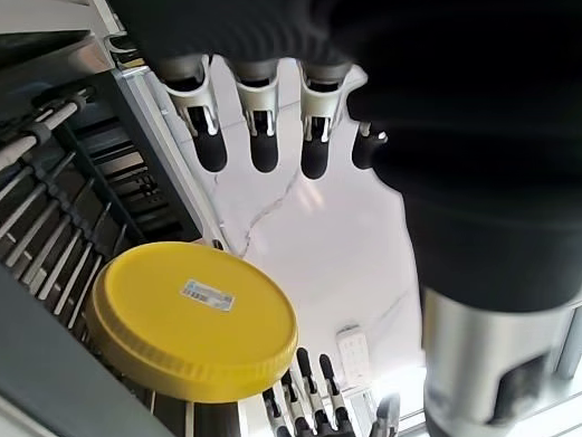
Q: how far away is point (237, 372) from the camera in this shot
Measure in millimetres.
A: 264 mm
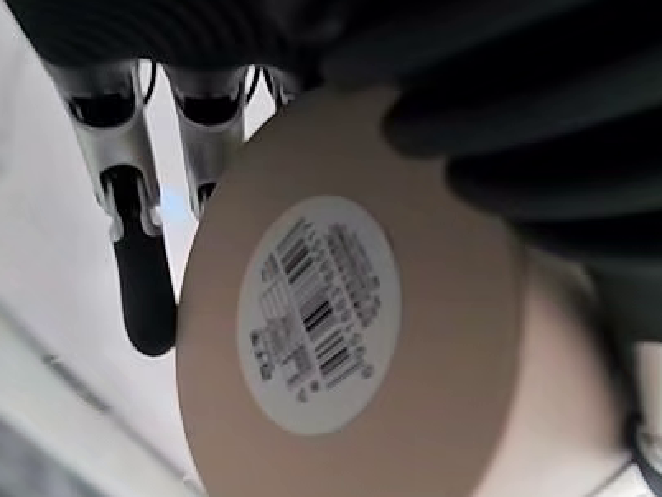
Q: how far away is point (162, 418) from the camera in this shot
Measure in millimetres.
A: 685 mm
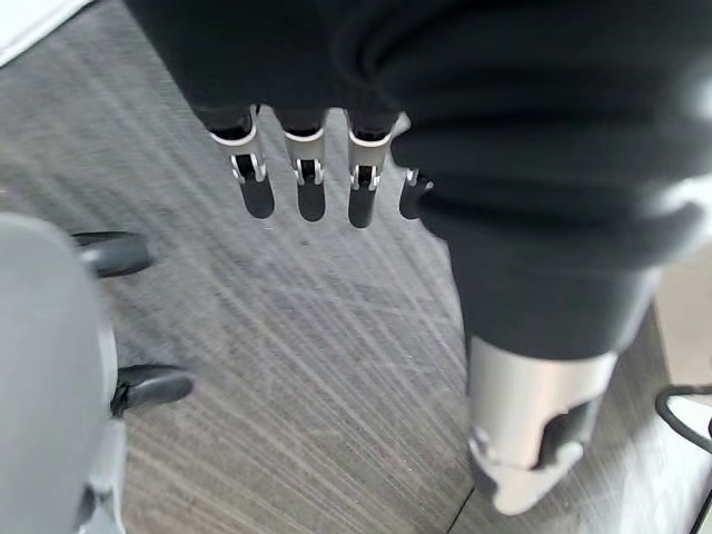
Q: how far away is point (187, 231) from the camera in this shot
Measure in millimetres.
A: 556 mm
